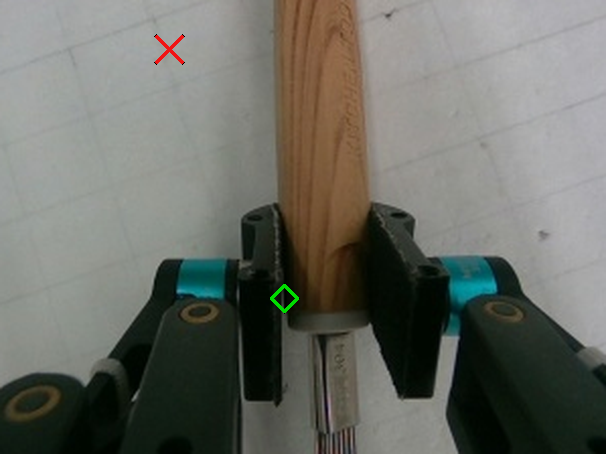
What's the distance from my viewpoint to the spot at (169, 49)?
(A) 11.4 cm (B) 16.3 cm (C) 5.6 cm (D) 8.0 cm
A
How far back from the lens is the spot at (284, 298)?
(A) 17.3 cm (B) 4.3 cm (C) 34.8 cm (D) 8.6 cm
D
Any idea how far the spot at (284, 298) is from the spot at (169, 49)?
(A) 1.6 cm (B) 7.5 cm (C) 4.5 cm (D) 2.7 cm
B
